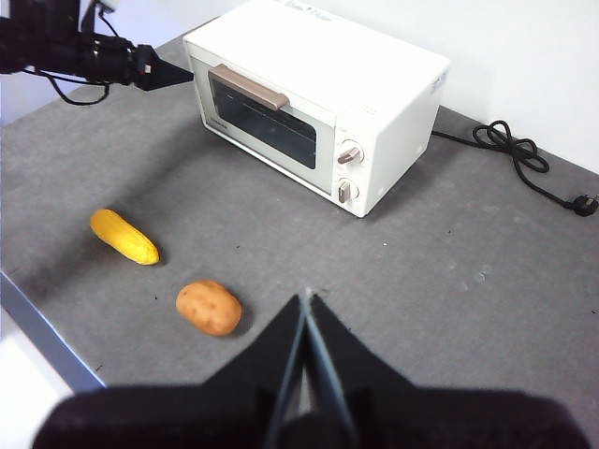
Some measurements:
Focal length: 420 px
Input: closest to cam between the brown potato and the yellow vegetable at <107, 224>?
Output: brown potato
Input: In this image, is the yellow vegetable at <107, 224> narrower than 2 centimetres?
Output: No.
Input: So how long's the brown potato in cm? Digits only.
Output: 8.8
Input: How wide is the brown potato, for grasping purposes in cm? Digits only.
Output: 6.0
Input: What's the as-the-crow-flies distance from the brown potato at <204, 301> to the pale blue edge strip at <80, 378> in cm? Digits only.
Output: 18.4
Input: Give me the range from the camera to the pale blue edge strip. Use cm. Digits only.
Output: 54.1
